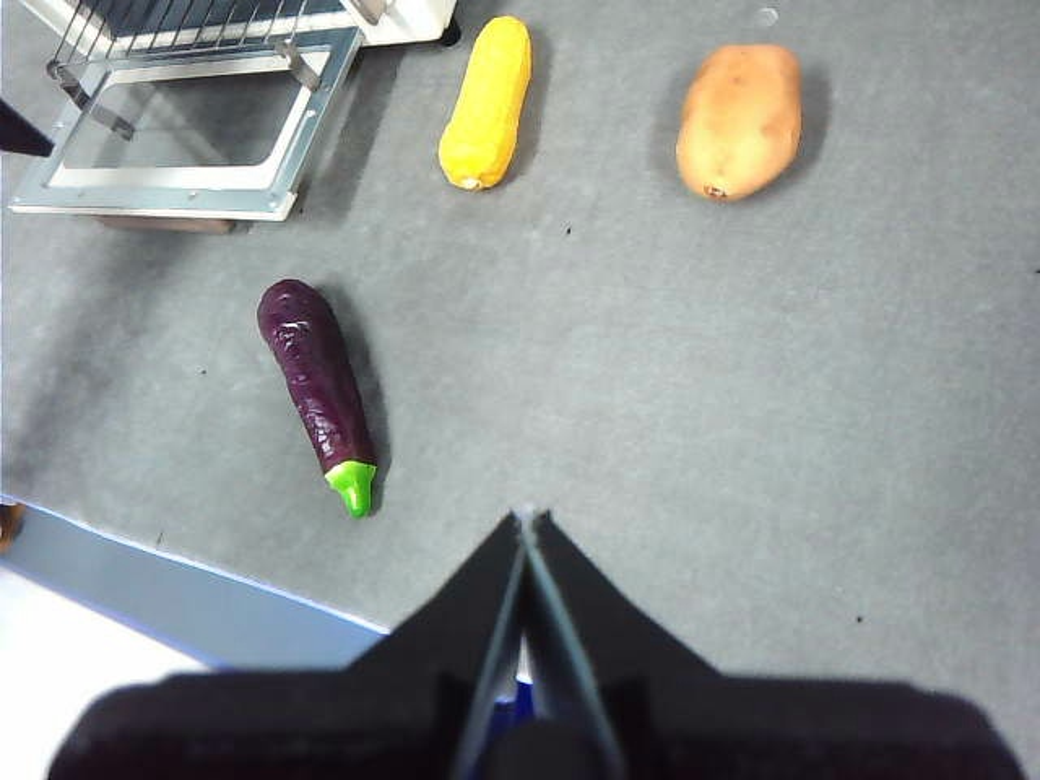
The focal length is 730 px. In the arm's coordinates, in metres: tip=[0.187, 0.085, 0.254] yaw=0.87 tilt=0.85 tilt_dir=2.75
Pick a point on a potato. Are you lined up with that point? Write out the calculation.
Potato: at (741, 109)
Spot straight below the gripper: (698, 652)
Offset right in the image: about 0.052 m
Offset up in the image: about 0.258 m
Image right, in the arm's axes = (cos(yaw), sin(yaw)) = (cos(0.87), sin(0.87)) = (0.645, 0.764)
Image up, in the arm's axes = (-sin(yaw), cos(yaw)) = (-0.764, 0.645)
Move = offset right * image right + offset up * image up = 0.052 * (0.645, 0.764) + 0.258 * (-0.764, 0.645) = (-0.164, 0.206) m
Target = tip + move = (0.187, 0.085) + (-0.164, 0.206) = (0.023, 0.291) m
Distance to move = sqrt((-0.164)^2 + 0.206^2) = 0.263 m
Lined up (within 0.02 m)? 0.263 >= 0.02, so no
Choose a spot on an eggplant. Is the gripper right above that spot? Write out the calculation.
Eggplant: at (298, 324)
Spot straight below the gripper: (698, 652)
Offset right in the image: about -0.225 m
Offset up in the image: about 0.192 m
Image right, in the arm's axes = (cos(yaw), sin(yaw)) = (cos(0.87), sin(0.87)) = (0.645, 0.764)
Image up, in the arm's axes = (-sin(yaw), cos(yaw)) = (-0.764, 0.645)
Move = offset right * image right + offset up * image up = -0.225 * (0.645, 0.764) + 0.192 * (-0.764, 0.645) = (-0.292, -0.048) m
Target = tip + move = (0.187, 0.085) + (-0.292, -0.048) = (-0.105, 0.037) m
Distance to move = sqrt((-0.292)^2 + (-0.048)^2) = 0.296 m
Lined up (within 0.02 m)? 0.296 >= 0.02, so no
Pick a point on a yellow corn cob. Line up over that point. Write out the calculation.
Yellow corn cob: at (478, 142)
Spot straight below the gripper: (698, 652)
Offset right in the image: about -0.105 m
Offset up in the image: about 0.298 m
Image right, in the arm's axes = (cos(yaw), sin(yaw)) = (cos(0.87), sin(0.87)) = (0.645, 0.764)
Image up, in the arm's axes = (-sin(yaw), cos(yaw)) = (-0.764, 0.645)
Move = offset right * image right + offset up * image up = -0.105 * (0.645, 0.764) + 0.298 * (-0.764, 0.645) = (-0.295, 0.112) m
Target = tip + move = (0.187, 0.085) + (-0.295, 0.112) = (-0.108, 0.197) m
Distance to move = sqrt((-0.295)^2 + 0.112^2) = 0.316 m
Lined up before moving (within 0.02 m)? 0.316 >= 0.02, so no
